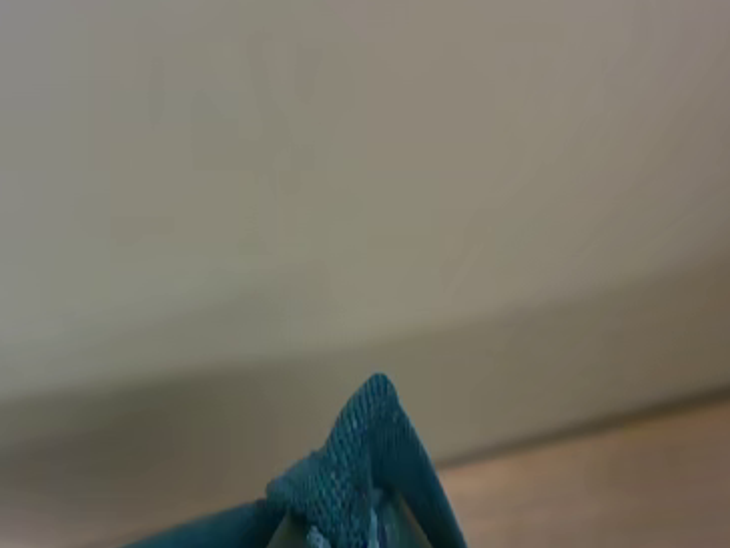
Behind the point at (676, 137), at a greater camera distance, sits the point at (79, 518), by 9.4 in.
Comparing the point at (227, 81) and the point at (554, 466), the smaller distance from the camera belongs to the point at (227, 81).
Of the two, the point at (229, 422) and the point at (123, 23), the one nearest the camera is the point at (123, 23).
Straight-line distance, the point at (201, 308) to the point at (229, 422): 5.0 in.
Measured in 3D, the distance from the point at (123, 23) to the point at (554, 466) is 17.3 in.
The point at (201, 308) sits 14.8 in from the camera.
